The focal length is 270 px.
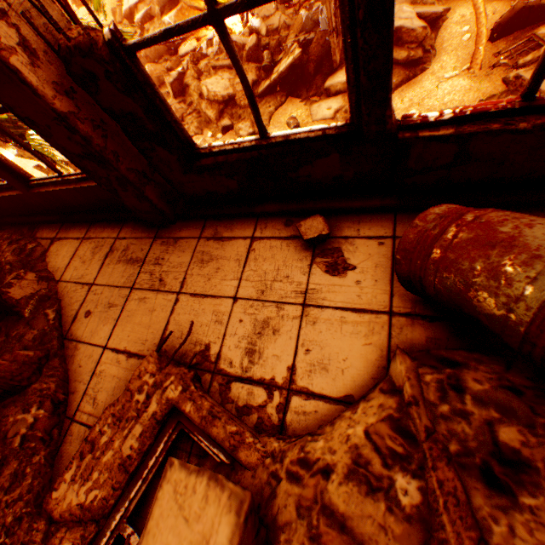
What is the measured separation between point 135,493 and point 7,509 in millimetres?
936

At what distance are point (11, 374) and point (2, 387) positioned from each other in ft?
0.35

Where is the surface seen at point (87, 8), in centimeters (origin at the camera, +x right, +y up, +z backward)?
(-101, 144, -148)

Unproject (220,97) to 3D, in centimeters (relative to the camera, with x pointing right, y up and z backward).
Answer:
(-282, 942, -1467)

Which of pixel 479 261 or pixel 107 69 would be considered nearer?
pixel 479 261

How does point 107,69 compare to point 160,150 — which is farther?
point 160,150

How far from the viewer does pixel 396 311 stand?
1.68 meters

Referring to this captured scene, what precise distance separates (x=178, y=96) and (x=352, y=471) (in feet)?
67.6

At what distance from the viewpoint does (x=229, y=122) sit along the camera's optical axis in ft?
46.9

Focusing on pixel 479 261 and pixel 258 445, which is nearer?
pixel 479 261

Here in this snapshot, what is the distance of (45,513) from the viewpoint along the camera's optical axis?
171cm

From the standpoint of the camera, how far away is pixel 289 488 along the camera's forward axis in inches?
49.1

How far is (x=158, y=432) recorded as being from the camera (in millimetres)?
1714

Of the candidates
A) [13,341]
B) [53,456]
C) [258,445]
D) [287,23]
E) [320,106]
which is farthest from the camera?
[287,23]

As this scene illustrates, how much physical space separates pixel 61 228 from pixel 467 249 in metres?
4.25

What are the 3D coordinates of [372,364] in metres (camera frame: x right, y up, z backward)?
(0.59, -0.54, -1.59)

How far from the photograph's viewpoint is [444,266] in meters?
1.22

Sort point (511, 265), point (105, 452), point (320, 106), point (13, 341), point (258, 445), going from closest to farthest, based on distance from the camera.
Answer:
point (511, 265) → point (258, 445) → point (105, 452) → point (13, 341) → point (320, 106)

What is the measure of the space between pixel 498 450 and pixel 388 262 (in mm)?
1087

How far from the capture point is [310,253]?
6.82 feet

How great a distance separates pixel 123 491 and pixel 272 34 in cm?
2191

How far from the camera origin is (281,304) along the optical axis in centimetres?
197

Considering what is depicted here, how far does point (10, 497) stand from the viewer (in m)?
1.80
